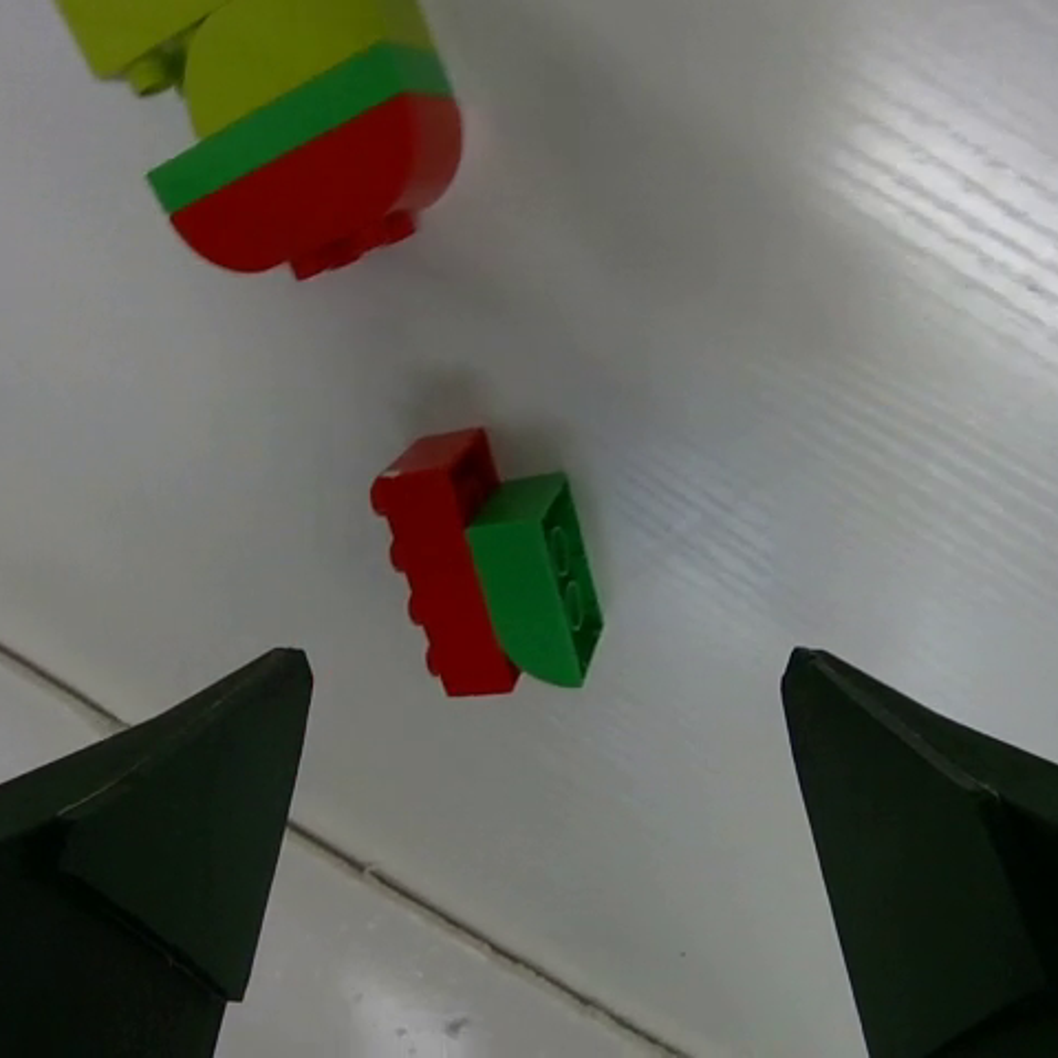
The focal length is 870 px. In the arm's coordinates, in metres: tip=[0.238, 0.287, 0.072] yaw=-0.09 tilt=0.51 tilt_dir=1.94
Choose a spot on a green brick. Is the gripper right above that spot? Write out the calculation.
Green brick: at (527, 541)
Where the gripper would land: (626, 493)
Offset right in the picture ≈ -0.019 m
Offset up in the picture ≈ -0.003 m
Picture right, in the arm's axes = (cos(yaw), sin(yaw)) = (cos(-0.09), sin(-0.09)) = (0.996, -0.090)
Picture up, in the arm's axes = (-sin(yaw), cos(yaw)) = (0.090, 0.996)
Move = offset right * picture right + offset up * picture up = -0.019 * (0.996, -0.090) + (-0.003) * (0.090, 0.996) = (-0.019, -0.001) m
New position = tip + move = (0.238, 0.287) + (-0.019, -0.001) = (0.219, 0.286) m
Distance to move = sqrt((-0.019)^2 + (-0.001)^2) = 0.019 m
Lined up (within 0.02 m)? 0.019 < 0.02, so yes
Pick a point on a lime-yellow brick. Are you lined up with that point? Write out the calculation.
Lime-yellow brick: at (258, 49)
Where the gripper would land: (626, 493)
Offset right in the picture ≈ -0.071 m
Offset up in the picture ≈ 0.101 m
Picture right, in the arm's axes = (cos(yaw), sin(yaw)) = (cos(-0.09), sin(-0.09)) = (0.996, -0.090)
Picture up, in the arm's axes = (-sin(yaw), cos(yaw)) = (0.090, 0.996)
Move = offset right * picture right + offset up * picture up = -0.071 * (0.996, -0.090) + 0.101 * (0.090, 0.996) = (-0.062, 0.107) m
New position = tip + move = (0.238, 0.287) + (-0.062, 0.107) = (0.176, 0.394) m
Distance to move = sqrt((-0.062)^2 + 0.107^2) = 0.124 m
Lined up (within 0.02 m)? 0.124 >= 0.02, so no
